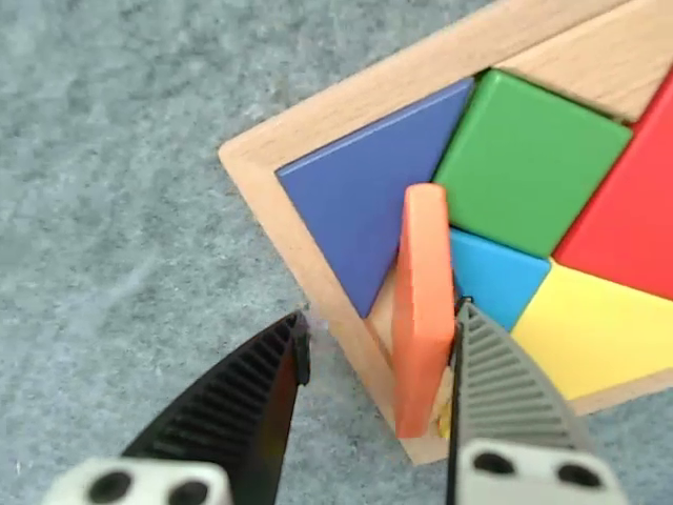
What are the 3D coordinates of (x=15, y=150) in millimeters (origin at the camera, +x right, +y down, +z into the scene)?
(-79, -25, 117)

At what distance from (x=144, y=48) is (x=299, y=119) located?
0.124 ft

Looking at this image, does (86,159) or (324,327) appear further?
(324,327)

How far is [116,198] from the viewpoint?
0.402 ft

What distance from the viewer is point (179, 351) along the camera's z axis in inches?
5.80

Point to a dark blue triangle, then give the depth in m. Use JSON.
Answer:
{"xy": [367, 200], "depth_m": 0.115}

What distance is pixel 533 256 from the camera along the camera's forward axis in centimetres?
12.1

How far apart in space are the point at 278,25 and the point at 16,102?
65 mm

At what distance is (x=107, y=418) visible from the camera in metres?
0.16

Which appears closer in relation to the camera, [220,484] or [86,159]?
[220,484]

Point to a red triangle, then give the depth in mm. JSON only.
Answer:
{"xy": [620, 222], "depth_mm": 115}

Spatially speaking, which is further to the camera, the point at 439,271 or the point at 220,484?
the point at 439,271

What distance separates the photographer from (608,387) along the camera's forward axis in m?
0.14

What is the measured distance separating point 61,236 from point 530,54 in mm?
123

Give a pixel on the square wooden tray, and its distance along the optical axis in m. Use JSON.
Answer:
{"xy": [262, 179], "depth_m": 0.112}

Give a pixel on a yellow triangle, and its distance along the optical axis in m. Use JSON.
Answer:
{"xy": [599, 327], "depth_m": 0.130}

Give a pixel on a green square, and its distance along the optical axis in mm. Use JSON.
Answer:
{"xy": [526, 158], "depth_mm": 107}

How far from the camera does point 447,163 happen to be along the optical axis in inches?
4.30

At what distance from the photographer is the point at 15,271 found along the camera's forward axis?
13.3 cm

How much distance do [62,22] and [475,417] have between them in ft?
0.39

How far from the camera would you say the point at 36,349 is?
14.7 cm

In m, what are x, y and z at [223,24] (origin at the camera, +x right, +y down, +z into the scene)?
(-0.024, -0.050, 0.104)
